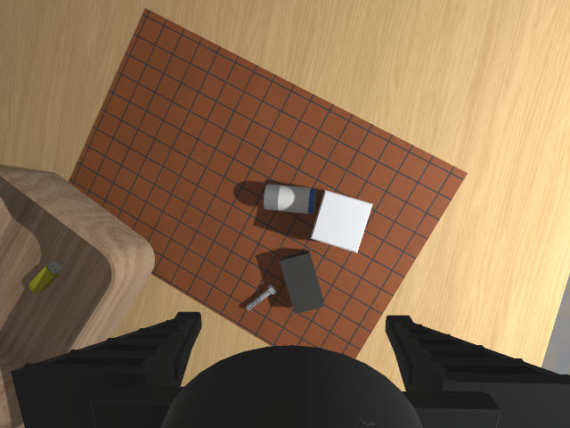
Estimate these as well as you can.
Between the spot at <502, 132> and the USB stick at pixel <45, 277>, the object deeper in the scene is the USB stick at pixel <45, 277>.
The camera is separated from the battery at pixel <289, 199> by 0.330 m.
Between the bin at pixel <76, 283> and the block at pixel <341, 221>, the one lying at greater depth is the bin.
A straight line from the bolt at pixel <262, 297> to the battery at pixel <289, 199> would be 0.110 m long.
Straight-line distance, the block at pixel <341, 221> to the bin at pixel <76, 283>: 0.316 m.
